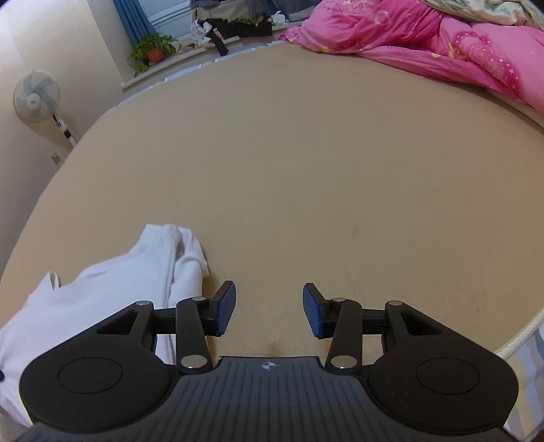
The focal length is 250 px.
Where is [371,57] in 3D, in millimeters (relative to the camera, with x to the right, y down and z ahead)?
(352, -599, 699)

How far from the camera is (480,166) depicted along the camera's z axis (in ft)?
0.997

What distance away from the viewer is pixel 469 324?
0.183m

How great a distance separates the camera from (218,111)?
0.624 m

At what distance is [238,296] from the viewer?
270 millimetres

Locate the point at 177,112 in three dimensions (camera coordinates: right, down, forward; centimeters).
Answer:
(-29.8, -37.0, 72.0)

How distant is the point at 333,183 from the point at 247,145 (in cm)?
20.2

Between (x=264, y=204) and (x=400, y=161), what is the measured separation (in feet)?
0.713

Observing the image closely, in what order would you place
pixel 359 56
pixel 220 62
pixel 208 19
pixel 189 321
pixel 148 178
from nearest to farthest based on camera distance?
pixel 189 321 → pixel 148 178 → pixel 359 56 → pixel 220 62 → pixel 208 19

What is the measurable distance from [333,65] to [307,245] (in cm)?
73.4

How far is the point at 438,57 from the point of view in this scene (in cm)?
48.9

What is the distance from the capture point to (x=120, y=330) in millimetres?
75

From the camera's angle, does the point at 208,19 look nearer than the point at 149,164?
No

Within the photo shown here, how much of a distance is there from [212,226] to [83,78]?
2181mm

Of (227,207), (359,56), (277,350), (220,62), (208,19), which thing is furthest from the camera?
(208,19)

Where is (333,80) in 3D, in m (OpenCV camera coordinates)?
(0.176, -0.416, 0.616)

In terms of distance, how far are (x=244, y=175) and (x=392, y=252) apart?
10.04 inches

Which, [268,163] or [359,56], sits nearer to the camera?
[268,163]

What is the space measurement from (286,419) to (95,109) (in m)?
2.426

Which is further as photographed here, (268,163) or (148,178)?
(148,178)

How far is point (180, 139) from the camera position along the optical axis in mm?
569

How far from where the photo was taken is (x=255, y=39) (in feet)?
5.126

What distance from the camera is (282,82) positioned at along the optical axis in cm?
68.1
